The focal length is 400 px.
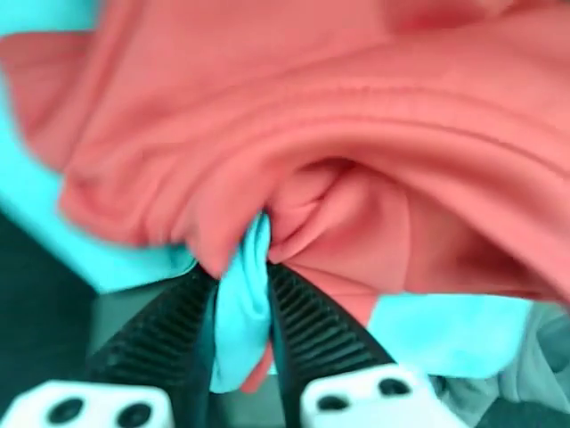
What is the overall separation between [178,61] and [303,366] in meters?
0.080

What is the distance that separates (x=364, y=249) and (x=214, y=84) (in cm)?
6.6

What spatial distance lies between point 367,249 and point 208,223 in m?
0.050

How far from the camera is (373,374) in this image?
0.079 metres

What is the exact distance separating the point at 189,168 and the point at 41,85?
60 millimetres

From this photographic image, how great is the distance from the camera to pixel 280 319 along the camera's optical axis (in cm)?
9.9

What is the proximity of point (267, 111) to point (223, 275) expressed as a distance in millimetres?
47

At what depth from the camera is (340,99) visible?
99 mm

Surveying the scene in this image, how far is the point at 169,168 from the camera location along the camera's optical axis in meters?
0.107

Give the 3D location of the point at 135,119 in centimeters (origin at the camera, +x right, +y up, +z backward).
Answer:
(-3.7, 2.3, -10.8)

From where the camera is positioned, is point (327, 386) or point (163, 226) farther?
point (163, 226)

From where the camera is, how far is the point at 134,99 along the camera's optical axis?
107mm

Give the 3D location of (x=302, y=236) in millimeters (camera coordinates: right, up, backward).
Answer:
(8, -9, -122)

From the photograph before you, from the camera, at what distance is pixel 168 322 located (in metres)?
0.095

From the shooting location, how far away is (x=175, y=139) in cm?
10.5

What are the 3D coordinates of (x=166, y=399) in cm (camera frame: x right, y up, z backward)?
(-1.9, -3.4, -7.3)

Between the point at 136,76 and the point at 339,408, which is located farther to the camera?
the point at 136,76

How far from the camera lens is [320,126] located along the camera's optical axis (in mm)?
99

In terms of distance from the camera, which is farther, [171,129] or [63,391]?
[171,129]

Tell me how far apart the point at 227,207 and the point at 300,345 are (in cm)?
3.9

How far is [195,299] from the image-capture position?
104mm
